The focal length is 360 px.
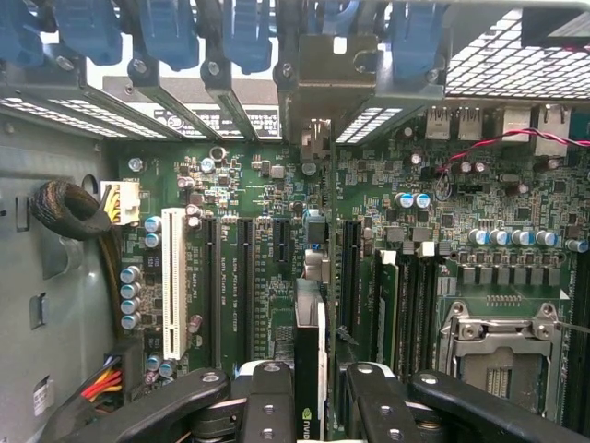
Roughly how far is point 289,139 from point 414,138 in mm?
72

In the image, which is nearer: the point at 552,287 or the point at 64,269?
the point at 64,269

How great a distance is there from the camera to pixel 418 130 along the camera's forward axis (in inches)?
7.96

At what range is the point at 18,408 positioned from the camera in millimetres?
146

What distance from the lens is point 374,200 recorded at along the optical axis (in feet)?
0.700

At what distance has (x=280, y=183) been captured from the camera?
212 mm

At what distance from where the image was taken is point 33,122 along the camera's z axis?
0.476 ft

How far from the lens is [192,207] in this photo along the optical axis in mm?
205

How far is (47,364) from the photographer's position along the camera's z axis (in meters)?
0.163

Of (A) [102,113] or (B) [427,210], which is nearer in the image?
(A) [102,113]

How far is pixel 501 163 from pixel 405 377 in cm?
14.0

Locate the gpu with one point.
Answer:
(309, 369)

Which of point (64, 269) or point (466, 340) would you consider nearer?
point (64, 269)

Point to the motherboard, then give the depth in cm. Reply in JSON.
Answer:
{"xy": [277, 231], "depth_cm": 21.2}

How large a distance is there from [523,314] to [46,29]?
263 millimetres

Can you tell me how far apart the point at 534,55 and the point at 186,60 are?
0.372 feet

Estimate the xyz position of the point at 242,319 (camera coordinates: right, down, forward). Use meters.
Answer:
(-0.031, 0.056, 0.217)

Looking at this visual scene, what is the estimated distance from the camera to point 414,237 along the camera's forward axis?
21.3 centimetres

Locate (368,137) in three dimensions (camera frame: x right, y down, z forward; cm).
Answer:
(3.6, -4.3, 17.8)
